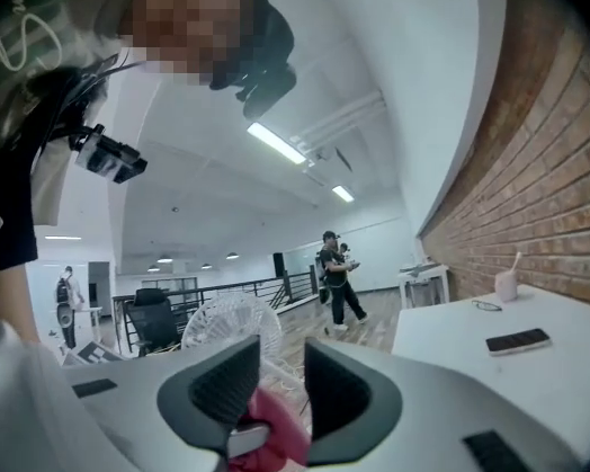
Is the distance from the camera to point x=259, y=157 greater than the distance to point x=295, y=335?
Yes
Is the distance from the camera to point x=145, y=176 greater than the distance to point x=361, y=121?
Yes
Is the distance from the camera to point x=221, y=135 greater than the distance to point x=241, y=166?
No
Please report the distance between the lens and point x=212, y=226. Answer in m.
4.46
